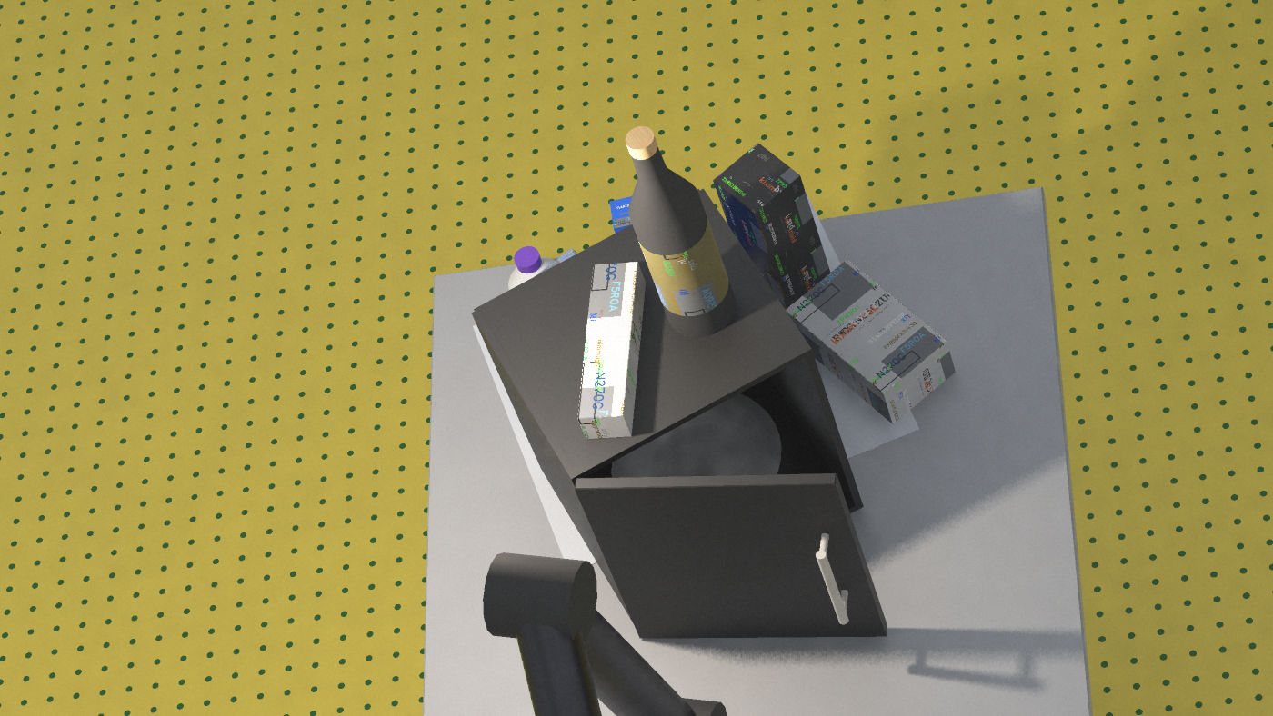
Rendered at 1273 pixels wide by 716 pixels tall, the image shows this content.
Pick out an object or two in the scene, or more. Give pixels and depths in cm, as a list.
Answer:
- box (773, 223): 436.7 cm

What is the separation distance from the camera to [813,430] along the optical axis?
169.87 inches

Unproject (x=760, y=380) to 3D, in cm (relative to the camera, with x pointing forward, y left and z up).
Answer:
(406.6, -13.1, -2.4)

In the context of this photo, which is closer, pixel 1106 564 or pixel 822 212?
pixel 1106 564

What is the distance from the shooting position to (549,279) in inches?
165.34

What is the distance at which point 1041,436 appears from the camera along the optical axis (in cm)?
431.8

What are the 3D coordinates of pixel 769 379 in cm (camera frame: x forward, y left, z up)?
(443.4, -15.4, -2.5)

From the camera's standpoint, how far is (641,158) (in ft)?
12.777

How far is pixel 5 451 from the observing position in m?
5.465

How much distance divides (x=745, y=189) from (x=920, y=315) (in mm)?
268

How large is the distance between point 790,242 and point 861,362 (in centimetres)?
16.9

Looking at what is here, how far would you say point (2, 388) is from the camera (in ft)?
18.150

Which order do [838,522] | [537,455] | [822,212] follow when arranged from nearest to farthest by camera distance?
[838,522] < [537,455] < [822,212]

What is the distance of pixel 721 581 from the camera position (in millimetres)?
4154

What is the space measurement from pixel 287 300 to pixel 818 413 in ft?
4.876

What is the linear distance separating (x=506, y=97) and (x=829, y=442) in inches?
60.08

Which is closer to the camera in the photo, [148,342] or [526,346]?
[526,346]

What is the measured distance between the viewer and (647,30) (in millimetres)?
5646
